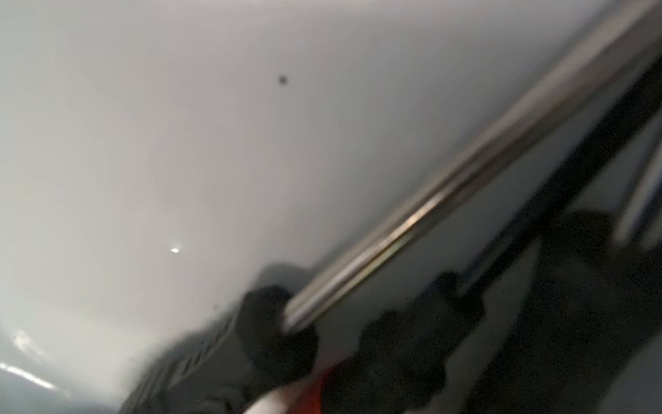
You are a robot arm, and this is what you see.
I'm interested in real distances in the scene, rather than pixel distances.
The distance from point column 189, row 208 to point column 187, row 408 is 37 mm.
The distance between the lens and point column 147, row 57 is 66 mm.
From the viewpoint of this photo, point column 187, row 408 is 88 mm away.
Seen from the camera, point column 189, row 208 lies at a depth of 81 mm.
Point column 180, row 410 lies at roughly 88 mm from the camera.
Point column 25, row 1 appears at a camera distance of 62 mm.
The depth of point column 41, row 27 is 64 mm.
